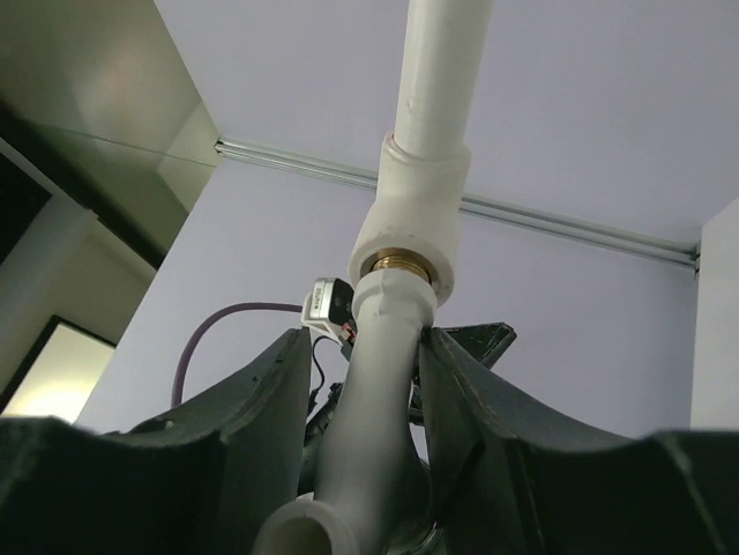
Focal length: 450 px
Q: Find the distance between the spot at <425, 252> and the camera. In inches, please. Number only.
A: 6.1
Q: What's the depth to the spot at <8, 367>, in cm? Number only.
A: 177.7
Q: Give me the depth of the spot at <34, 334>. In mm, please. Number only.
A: 1828
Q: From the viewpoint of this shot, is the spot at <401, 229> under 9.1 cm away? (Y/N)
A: N
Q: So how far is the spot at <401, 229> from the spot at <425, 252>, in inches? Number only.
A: 0.5
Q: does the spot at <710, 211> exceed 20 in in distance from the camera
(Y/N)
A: Y
